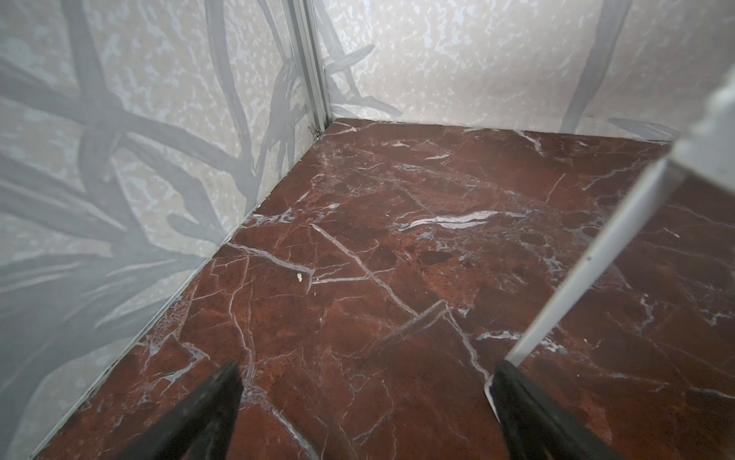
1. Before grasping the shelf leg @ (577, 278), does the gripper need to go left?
no
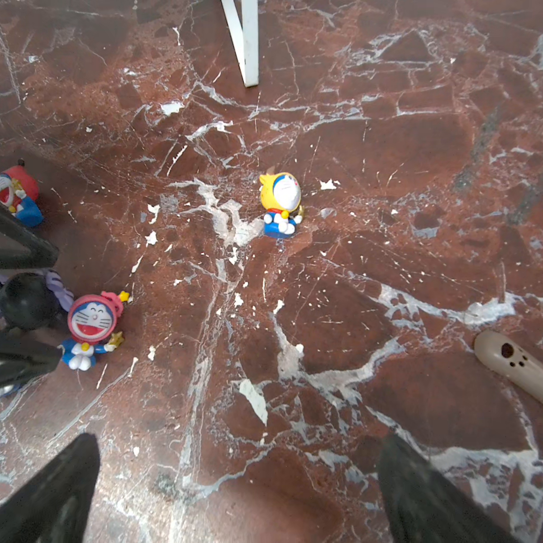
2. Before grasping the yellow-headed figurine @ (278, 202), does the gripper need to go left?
no
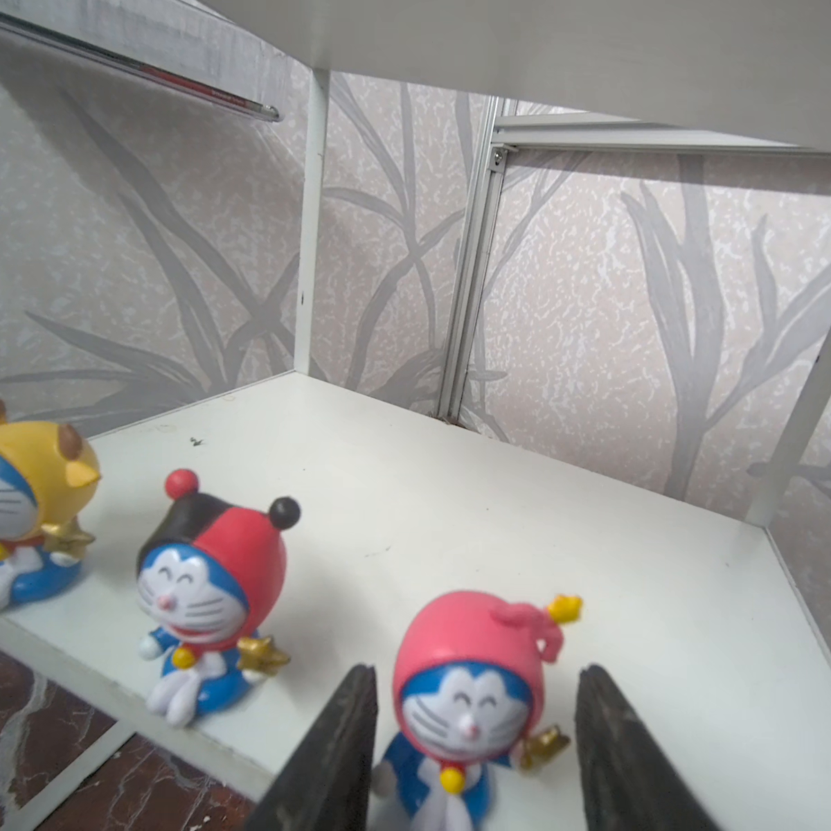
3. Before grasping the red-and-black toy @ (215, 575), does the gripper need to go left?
yes
